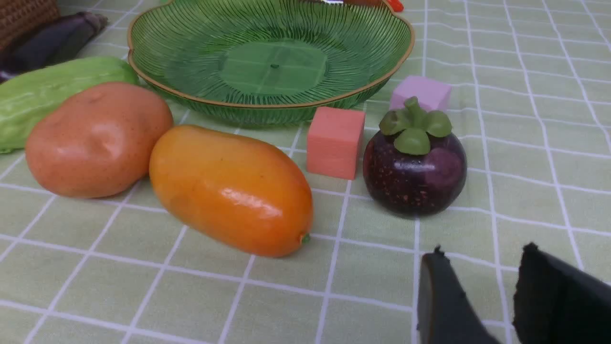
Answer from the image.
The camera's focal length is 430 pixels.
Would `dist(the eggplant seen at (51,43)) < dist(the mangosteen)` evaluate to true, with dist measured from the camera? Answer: no
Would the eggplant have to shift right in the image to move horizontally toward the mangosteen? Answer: yes
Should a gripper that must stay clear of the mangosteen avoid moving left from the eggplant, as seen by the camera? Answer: no
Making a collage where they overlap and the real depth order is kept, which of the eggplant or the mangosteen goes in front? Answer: the mangosteen
